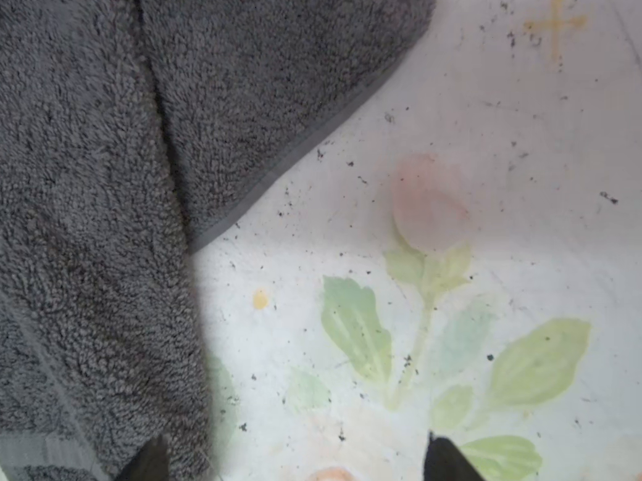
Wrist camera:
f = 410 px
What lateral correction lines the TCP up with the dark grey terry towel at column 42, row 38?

96 mm left

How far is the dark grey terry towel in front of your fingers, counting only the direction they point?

113 mm

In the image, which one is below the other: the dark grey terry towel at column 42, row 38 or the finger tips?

the finger tips

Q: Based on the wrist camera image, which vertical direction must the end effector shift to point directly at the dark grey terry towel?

up

